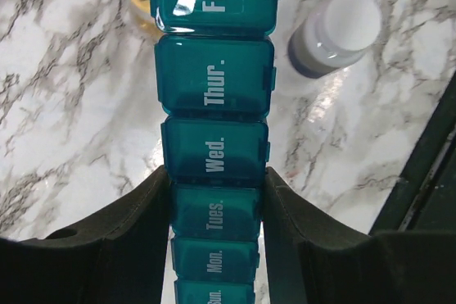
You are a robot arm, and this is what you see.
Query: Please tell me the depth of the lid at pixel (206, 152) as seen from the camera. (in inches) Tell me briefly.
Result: From the lens, the lid at pixel (206, 152) is about 4.8 in away.
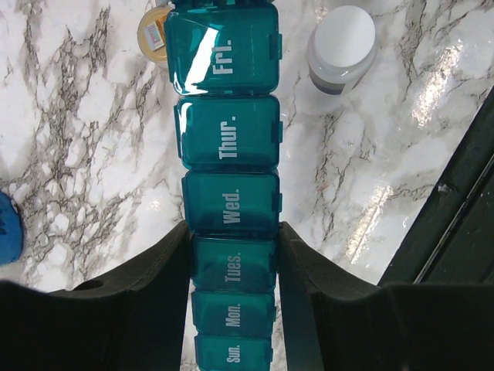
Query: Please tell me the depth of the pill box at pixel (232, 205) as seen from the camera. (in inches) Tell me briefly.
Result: From the lens, the pill box at pixel (232, 205) is about 4.8 in away.
